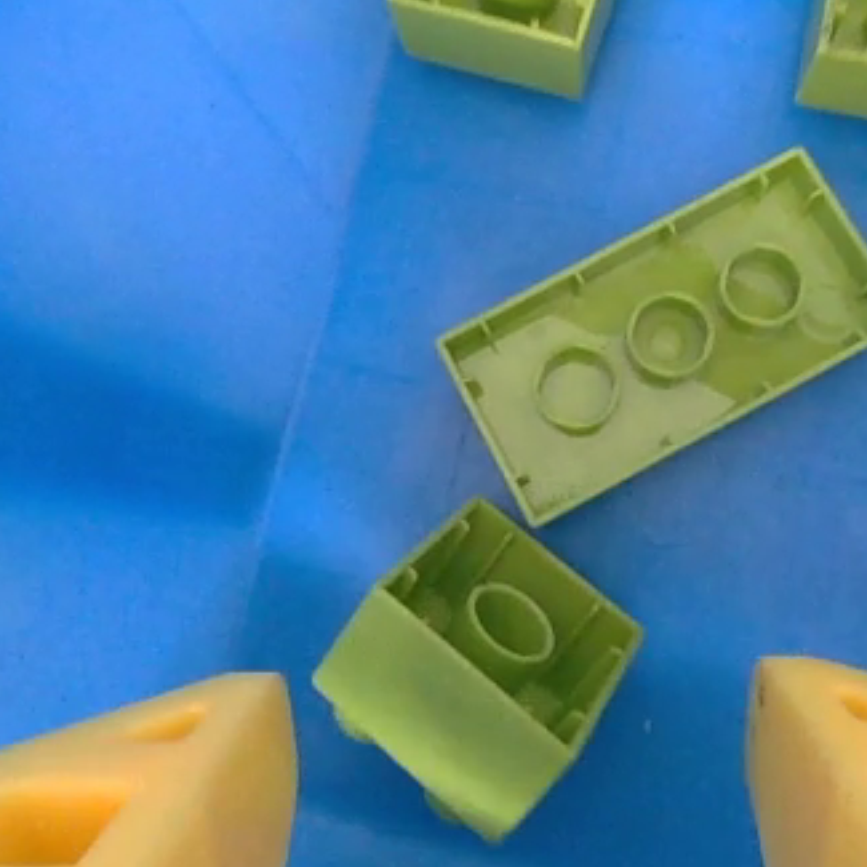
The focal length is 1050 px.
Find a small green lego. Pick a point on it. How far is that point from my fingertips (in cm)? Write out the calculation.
Where the fingertips would meet: pixel (519, 713), depth ≈ 9.3 cm
Small green lego: pixel (478, 665), depth ≈ 13.3 cm
Ahead = object depth − fingertip depth = 13.3 − 9.3 = 4.0 cm
Right of the fingertips ≈ -0.5 cm
Down from the fingertips ≈ 0.9 cm
Total distance = √(ahead² + right² + down²) = √(4.0² + (-0.5)² + 0.9²) = 4.1 cm
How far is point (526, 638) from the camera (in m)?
0.140
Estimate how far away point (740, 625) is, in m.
0.157
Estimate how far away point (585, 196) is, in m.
0.174
